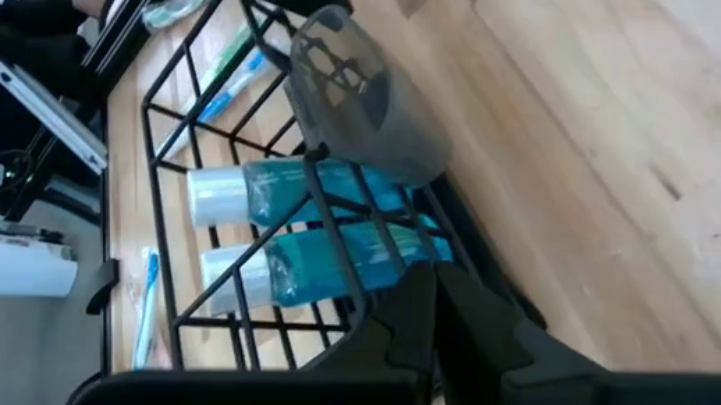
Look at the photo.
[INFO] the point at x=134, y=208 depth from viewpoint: 44.0 cm
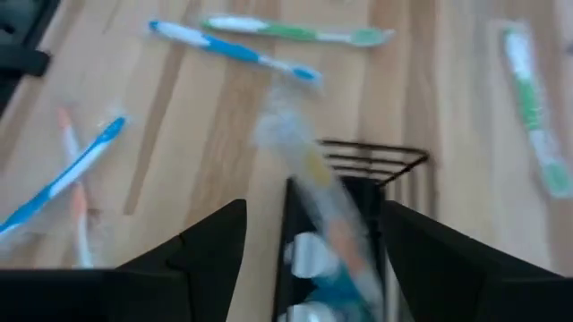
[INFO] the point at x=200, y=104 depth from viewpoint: 27.3 cm
